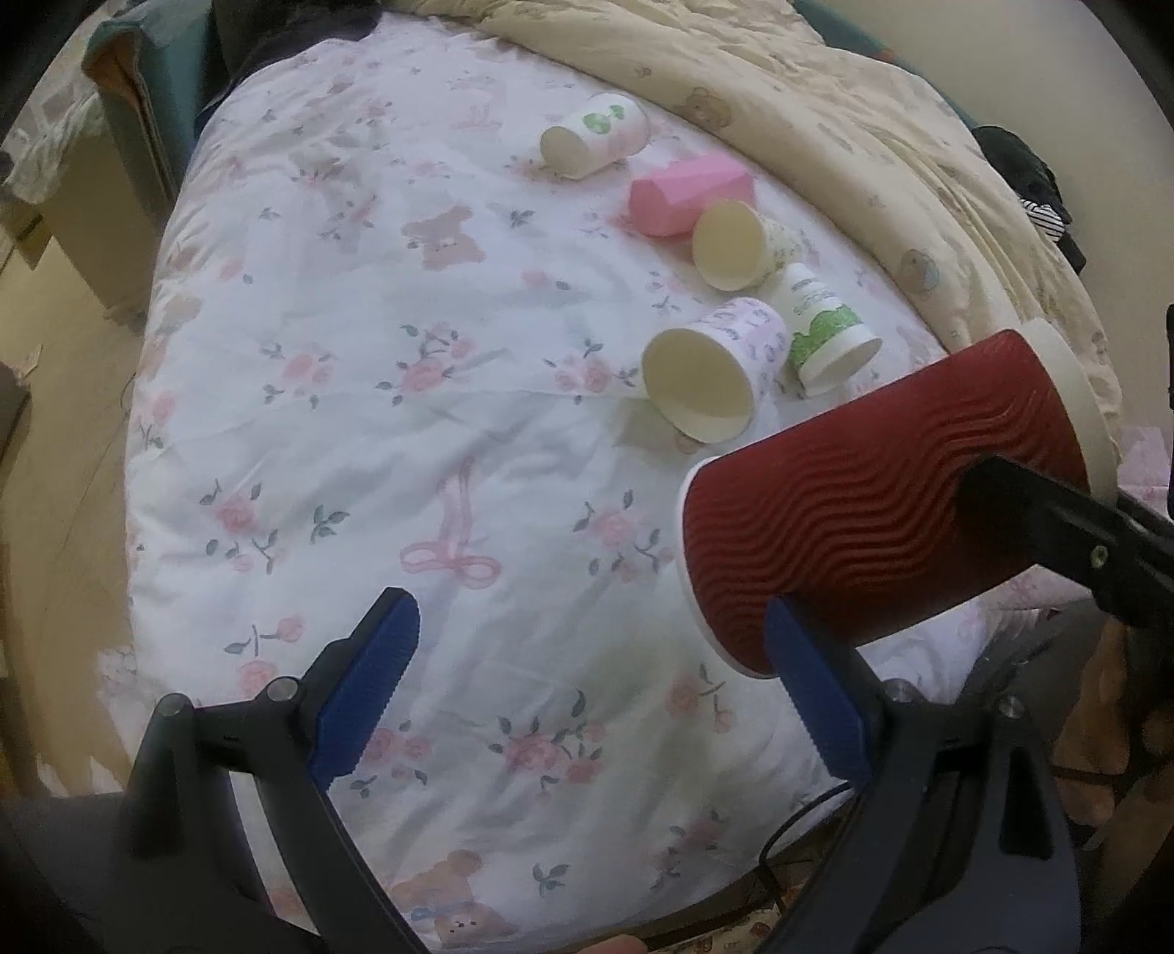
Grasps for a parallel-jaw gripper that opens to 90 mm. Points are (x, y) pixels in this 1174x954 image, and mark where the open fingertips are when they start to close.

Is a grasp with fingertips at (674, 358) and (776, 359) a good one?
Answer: No

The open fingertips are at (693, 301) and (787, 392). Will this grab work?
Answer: Yes

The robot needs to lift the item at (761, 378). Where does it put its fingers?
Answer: [[682, 313], [774, 404]]

